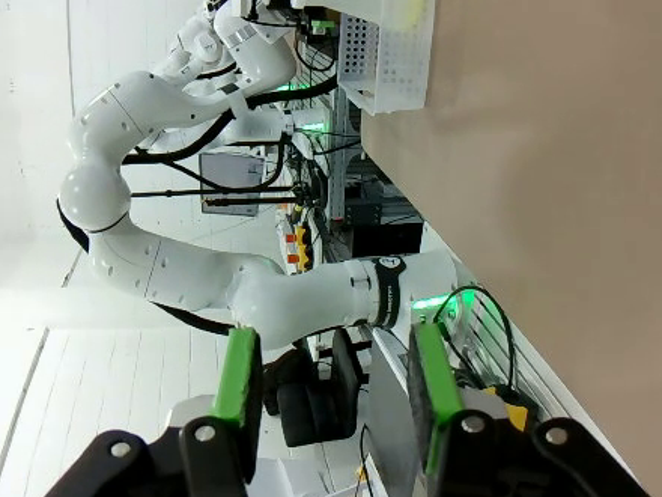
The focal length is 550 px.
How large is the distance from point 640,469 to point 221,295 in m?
0.669

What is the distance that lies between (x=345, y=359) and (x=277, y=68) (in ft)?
7.672

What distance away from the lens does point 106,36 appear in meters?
4.178

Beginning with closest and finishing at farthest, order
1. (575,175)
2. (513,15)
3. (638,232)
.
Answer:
(638,232) → (575,175) → (513,15)

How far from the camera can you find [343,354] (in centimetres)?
305.6

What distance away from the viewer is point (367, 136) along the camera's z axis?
99.2cm

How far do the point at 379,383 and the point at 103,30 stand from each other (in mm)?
4155

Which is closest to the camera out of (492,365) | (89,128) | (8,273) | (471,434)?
(471,434)

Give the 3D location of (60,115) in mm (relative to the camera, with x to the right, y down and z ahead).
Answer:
(-2378, -1150, 4288)

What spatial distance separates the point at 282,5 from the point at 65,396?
296.4 centimetres

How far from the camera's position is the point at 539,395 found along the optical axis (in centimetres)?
71.2

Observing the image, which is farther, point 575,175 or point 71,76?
point 71,76

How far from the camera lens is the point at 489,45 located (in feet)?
1.735

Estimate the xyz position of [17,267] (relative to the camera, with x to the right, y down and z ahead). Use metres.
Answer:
(-2.629, 0.191, 4.057)

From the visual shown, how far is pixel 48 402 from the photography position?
9.491ft

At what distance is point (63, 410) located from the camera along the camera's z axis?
2865 millimetres

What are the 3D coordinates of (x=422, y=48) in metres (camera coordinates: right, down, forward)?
(0.121, -0.260, 0.675)

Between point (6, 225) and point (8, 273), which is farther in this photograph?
point (6, 225)

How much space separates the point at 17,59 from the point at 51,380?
2.786 metres

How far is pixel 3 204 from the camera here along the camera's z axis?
171.94 inches

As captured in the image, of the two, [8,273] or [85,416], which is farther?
[8,273]

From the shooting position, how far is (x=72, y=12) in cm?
398.8

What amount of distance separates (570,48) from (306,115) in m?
1.868
